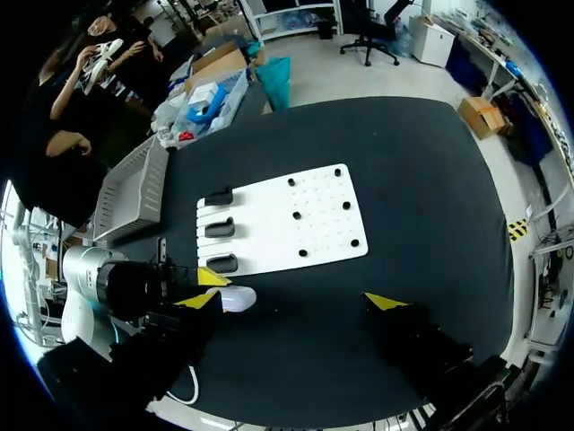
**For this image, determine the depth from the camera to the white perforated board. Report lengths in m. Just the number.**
0.300

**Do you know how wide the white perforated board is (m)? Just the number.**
0.157

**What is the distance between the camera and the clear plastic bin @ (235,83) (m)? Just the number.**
0.571

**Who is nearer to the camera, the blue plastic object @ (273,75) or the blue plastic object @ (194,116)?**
blue plastic object @ (194,116)

